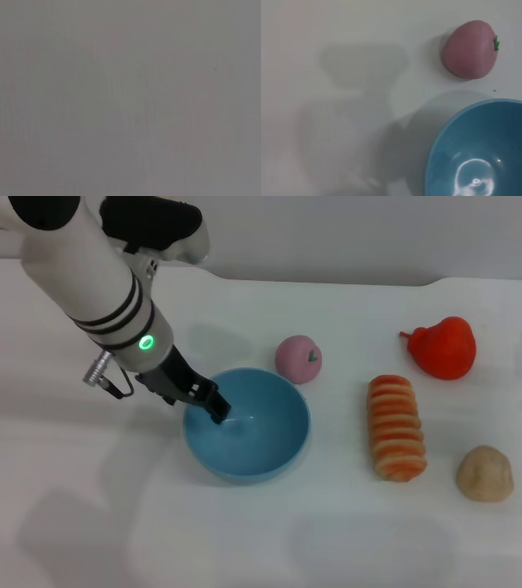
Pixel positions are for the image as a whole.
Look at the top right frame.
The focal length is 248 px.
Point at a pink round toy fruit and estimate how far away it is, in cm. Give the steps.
Pixel: (470, 49)
Edges: (450, 36), (494, 64)
Apparent size = sqrt((494 - 450)^2 + (64 - 36)^2) = 52 px
Physical size: about 5.9 cm
Depth = focal length * physical size / apparent size = 248 * 5.9 / 52 = 28.1 cm
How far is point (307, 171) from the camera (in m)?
0.26
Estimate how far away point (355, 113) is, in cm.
27.8
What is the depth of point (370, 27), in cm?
30.7
